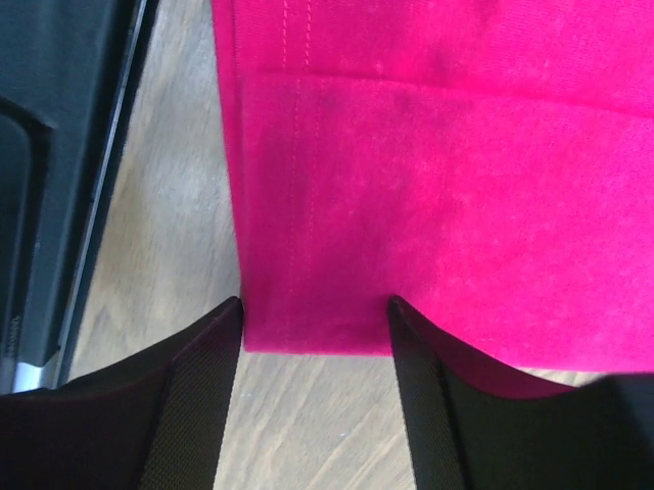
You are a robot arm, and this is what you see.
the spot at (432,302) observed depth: 14.9 centimetres.
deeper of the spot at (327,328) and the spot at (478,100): The spot at (327,328).
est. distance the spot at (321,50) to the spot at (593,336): 14.7 centimetres.
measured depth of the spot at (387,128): 12.1 centimetres.
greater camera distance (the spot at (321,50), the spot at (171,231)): The spot at (171,231).
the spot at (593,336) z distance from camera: 15.7 centimetres.
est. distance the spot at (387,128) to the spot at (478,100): 2.8 centimetres.
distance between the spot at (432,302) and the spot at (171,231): 9.8 centimetres.
